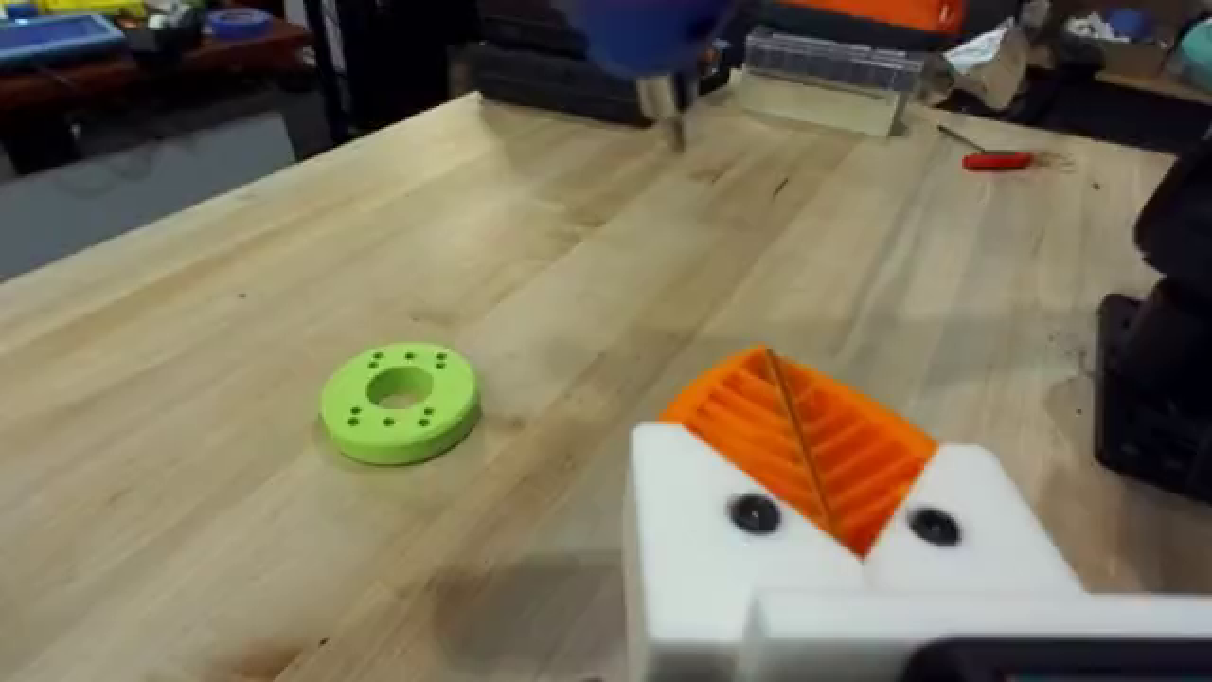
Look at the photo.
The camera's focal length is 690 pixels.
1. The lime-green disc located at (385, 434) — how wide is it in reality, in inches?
3.4 inches.
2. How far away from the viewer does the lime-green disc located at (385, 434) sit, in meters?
0.371 meters.
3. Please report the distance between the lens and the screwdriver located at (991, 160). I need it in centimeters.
72.2 centimeters.
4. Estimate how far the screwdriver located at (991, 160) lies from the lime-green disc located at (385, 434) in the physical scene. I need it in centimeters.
67.6 centimeters.
